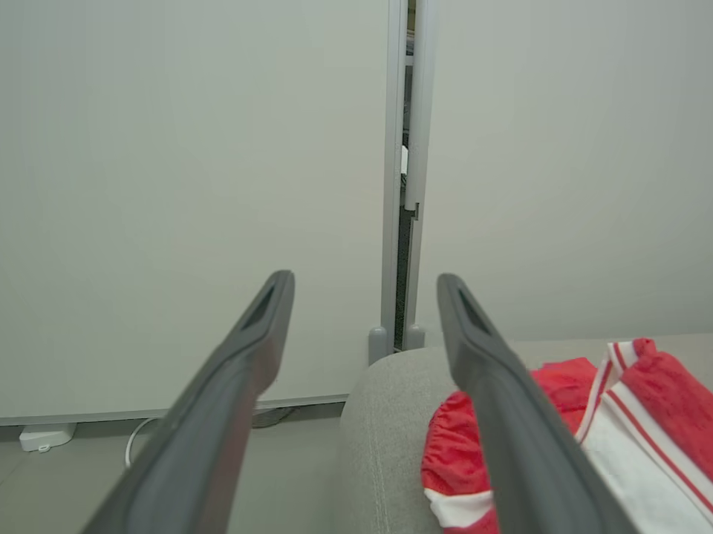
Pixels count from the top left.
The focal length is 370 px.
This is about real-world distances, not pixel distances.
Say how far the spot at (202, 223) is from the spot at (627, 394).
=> distance from the spot at (202, 223) to the spot at (627, 394) is roughly 64.1 centimeters
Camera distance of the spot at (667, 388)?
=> Along the camera's viewing axis, the spot at (667, 388) is 21.4 centimeters out.
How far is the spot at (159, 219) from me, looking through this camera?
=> The camera sees the spot at (159, 219) at a depth of 64.1 centimeters.
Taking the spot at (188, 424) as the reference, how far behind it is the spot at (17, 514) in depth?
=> The additional distance from the camera to the spot at (17, 514), beyond the spot at (188, 424), is 56.0 centimeters.
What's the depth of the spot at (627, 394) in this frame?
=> Measured from the camera, the spot at (627, 394) is 21.8 centimeters away.
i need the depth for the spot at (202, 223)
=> The depth at the spot at (202, 223) is 65.2 centimeters.
